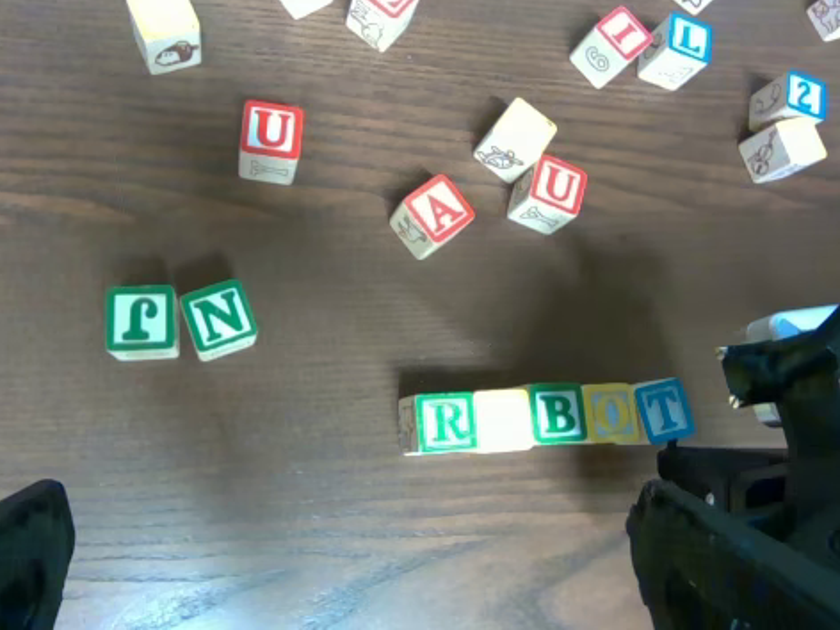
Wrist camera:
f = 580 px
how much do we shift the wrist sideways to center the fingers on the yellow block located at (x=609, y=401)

13.5 centimeters to the right.

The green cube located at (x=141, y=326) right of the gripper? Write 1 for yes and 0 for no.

0

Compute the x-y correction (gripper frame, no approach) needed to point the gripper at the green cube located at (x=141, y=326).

9.2 centimeters to the left, 4.9 centimeters down.

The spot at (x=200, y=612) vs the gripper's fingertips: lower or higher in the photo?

Lower.

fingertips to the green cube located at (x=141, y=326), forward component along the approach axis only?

16.0 centimeters.

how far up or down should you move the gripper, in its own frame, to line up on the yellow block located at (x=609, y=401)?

9.9 centimeters down.

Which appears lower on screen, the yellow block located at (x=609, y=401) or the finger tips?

The finger tips.

